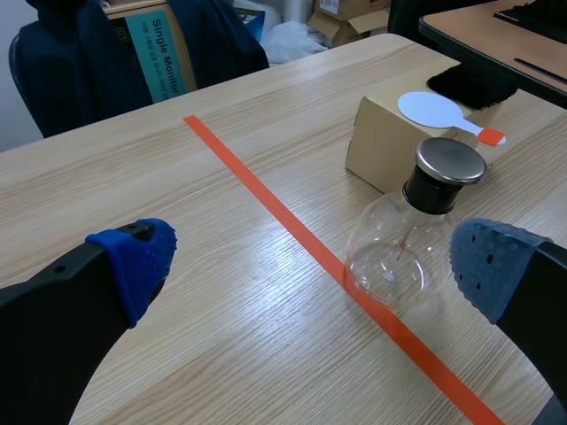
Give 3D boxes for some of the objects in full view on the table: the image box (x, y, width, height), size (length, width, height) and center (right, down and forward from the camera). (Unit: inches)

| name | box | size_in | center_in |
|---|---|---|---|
| clear glass bottle | [346, 138, 140, 172] | [2.8, 2.6, 6.0] | [3.9, 0.8, 11.4] |

